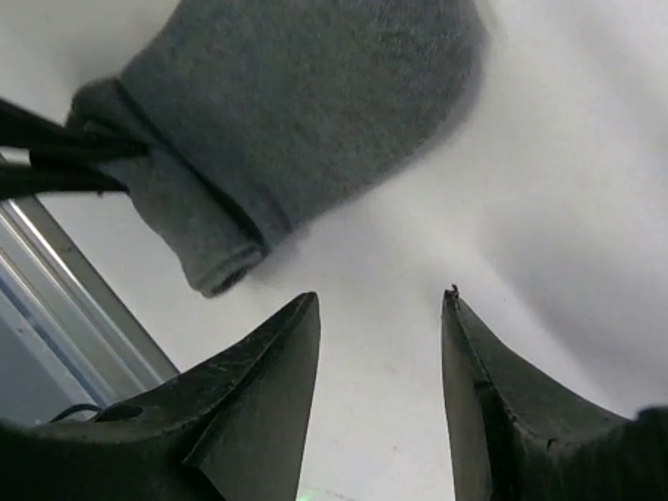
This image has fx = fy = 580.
- camera depth of point (350,475): 27.7 centimeters
- camera depth of point (408,466): 25.4 centimeters
- camera depth of point (288,318): 12.9 centimeters
- camera depth of point (169,64): 21.8 centimeters
- camera depth of point (593,77): 14.9 centimeters
